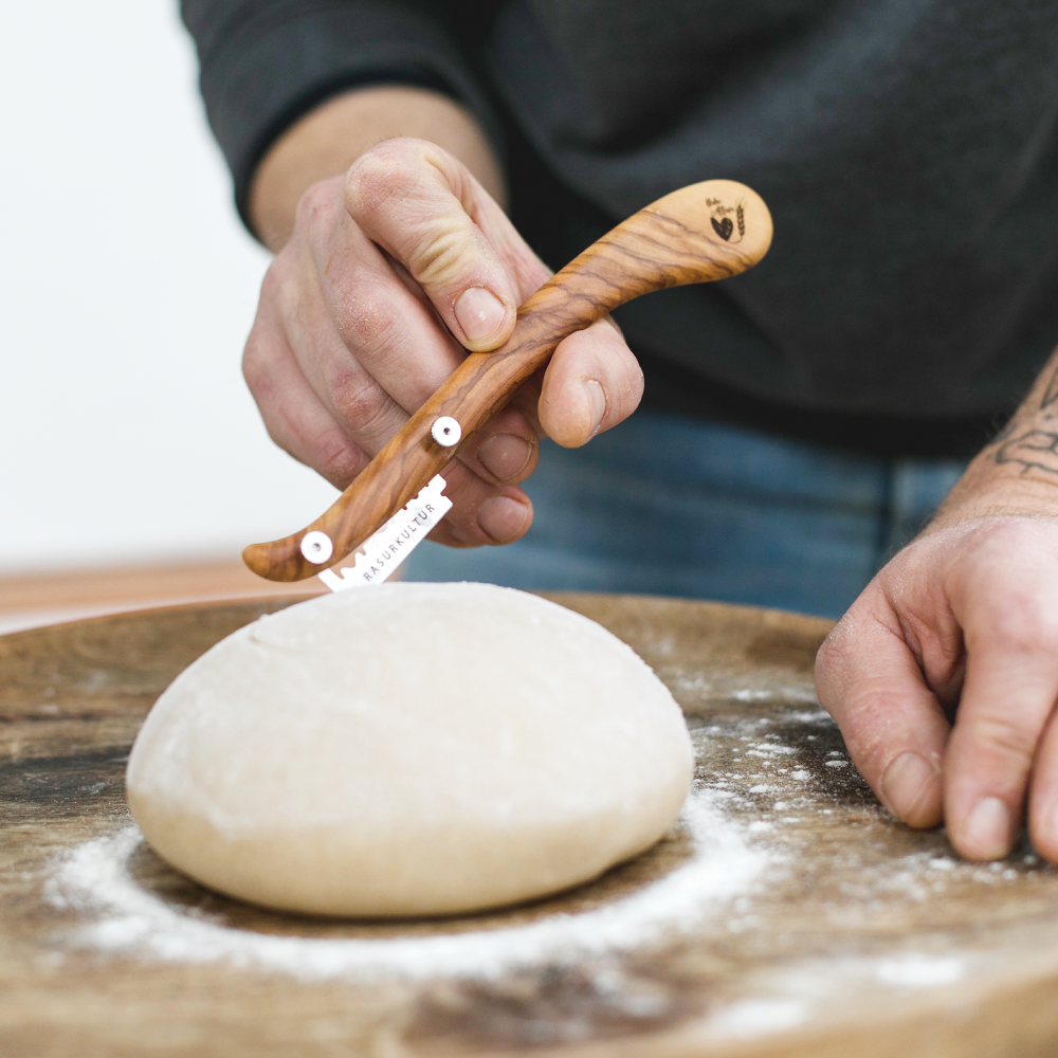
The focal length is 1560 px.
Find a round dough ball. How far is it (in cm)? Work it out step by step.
Position in the image: (411, 752)
Endpoints: (127, 778), (686, 735)
Span in pixels = √((686 − 127)² + (778 − 735)²) = 561 px
True span ≈ 15.0 cm
Depth = focal length × true span ÷ span in pixels = 1560 × 15.0 ÷ 561 = 41.7 cm
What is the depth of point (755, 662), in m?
0.597
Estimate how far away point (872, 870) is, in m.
0.419
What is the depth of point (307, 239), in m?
0.544
